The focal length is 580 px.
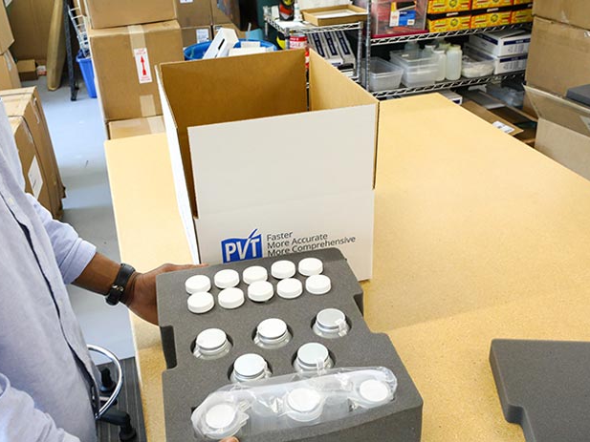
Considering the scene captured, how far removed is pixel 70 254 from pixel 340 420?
2.05 feet

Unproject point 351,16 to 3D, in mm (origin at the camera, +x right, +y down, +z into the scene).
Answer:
(276, -1003, 2821)

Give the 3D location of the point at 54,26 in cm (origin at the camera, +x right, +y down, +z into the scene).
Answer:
(-203, -164, 482)

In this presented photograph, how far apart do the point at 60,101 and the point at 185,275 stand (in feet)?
14.1

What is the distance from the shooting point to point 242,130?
32.5 inches

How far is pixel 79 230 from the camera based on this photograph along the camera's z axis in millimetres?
2771

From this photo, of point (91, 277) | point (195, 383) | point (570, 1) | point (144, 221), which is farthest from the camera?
point (570, 1)

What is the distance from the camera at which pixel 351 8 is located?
2946 mm

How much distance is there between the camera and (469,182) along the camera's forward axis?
1.33 m

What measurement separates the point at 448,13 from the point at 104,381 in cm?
244

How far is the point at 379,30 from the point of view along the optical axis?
2942 millimetres

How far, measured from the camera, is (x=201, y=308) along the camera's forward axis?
0.77m

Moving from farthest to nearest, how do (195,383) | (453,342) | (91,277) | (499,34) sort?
(499,34)
(91,277)
(453,342)
(195,383)

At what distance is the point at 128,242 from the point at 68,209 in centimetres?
200

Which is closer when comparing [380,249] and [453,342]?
[453,342]

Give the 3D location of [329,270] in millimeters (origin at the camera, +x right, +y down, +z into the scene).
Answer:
(51, 74, 852)

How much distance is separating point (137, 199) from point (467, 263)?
29.1 inches

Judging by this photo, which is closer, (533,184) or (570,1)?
(533,184)

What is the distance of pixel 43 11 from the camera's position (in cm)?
509

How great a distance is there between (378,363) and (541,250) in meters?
0.56

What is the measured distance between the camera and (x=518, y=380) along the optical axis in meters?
0.75

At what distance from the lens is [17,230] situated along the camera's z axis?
73 centimetres

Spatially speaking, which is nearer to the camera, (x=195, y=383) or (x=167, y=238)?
(x=195, y=383)
